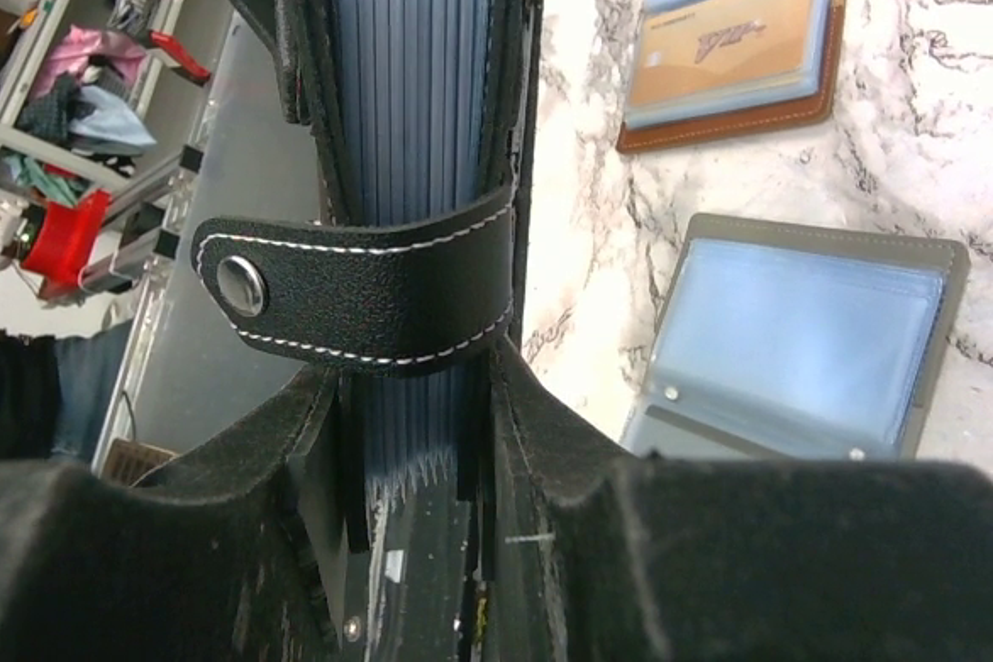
### The pale credit card seen at (743, 39), left of the hand or right of it?
right

### The card holder seen at (802, 336) sits on which side of the fingers, left or right?
right

### How far must you still advance to be level with the pale credit card seen at (743, 39)? Give it in inches. Just the number.
7.7

